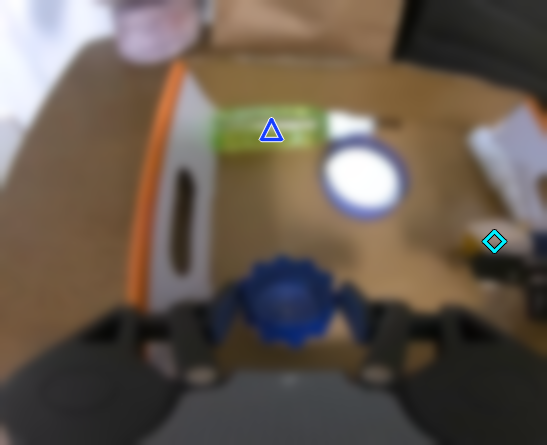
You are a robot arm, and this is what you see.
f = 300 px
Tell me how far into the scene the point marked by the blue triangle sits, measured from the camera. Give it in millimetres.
220 mm
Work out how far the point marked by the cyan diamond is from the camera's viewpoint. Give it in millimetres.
155 mm
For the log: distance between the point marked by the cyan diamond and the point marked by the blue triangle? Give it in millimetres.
179 mm
